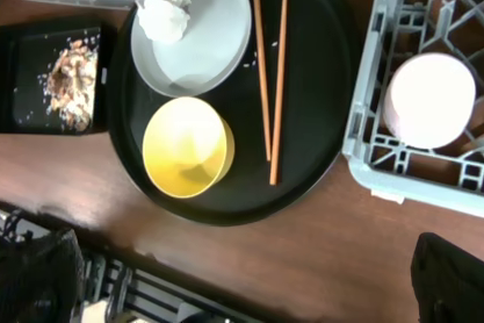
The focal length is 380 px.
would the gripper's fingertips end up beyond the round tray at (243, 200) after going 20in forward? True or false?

true

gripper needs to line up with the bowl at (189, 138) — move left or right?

left

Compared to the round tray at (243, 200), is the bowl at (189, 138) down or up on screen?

up

